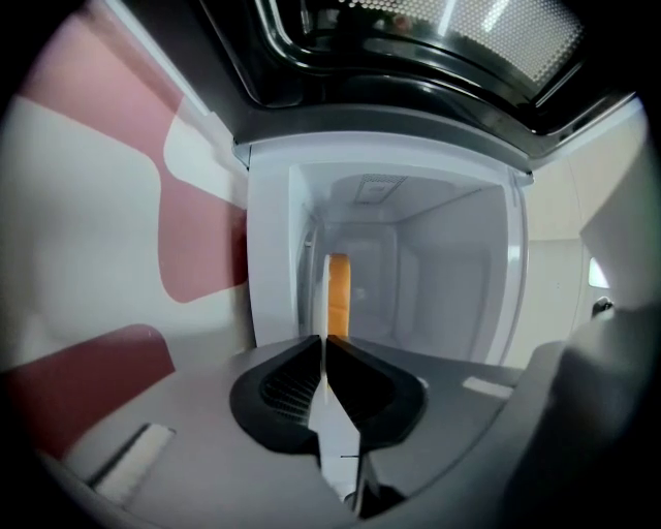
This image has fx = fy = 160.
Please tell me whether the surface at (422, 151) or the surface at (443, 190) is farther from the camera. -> The surface at (443, 190).
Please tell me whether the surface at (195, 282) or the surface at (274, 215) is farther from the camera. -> The surface at (274, 215).
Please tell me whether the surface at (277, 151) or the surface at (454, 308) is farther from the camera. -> The surface at (454, 308).
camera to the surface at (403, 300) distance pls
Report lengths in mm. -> Around 319 millimetres.
